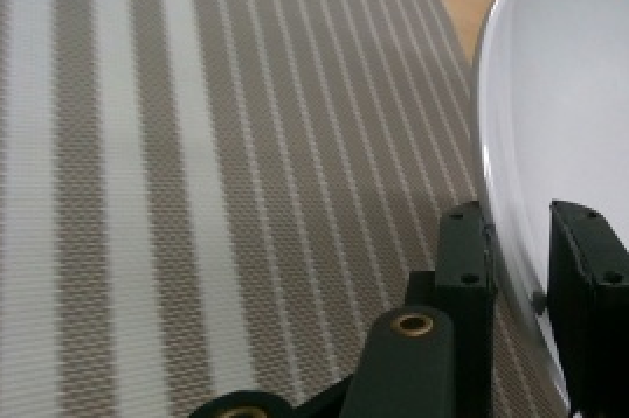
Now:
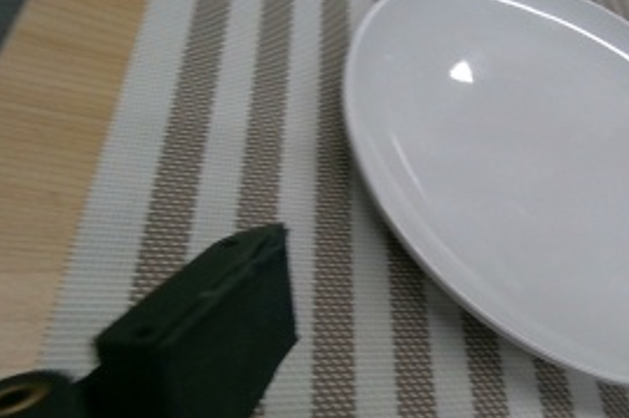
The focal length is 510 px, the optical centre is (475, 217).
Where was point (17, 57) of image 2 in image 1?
out of view
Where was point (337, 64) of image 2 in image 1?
out of view
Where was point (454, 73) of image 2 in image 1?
out of view
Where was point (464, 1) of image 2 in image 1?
out of view
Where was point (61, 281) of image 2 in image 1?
out of view
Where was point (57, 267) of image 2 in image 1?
out of view
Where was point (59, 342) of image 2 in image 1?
out of view
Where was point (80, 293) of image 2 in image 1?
out of view
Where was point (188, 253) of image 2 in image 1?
out of view
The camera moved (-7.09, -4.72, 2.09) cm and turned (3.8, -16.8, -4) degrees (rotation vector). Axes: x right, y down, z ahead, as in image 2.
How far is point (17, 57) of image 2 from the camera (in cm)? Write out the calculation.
In image 1: out of view, so can't triangulate
Depth by eye: about 15.0 cm
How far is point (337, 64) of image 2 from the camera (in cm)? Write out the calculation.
In image 1: out of view, so can't triangulate
Depth by eye: about 19.7 cm
